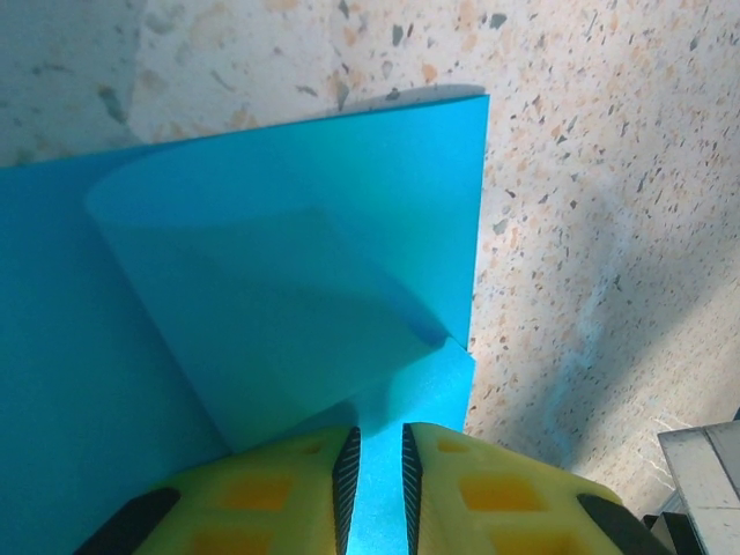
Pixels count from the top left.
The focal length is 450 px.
### Looking from the camera, how much further away is the surface at <453, 402> than the surface at <446, 463>?
0.039 m.

### Determine whether the surface at <612, 365> is positioned farther from the camera than the surface at <695, 98>. Return a boolean.
True

### Could you check if the surface at <532, 308> is closer to the camera than 0.09 m? Return a boolean.
False

### For my depth test, please say which of the surface at <576, 169> and the surface at <601, 428> is the farther object.
The surface at <601, 428>.

### Distance from the surface at <601, 428> to the surface at <446, 463>?
0.162 m.

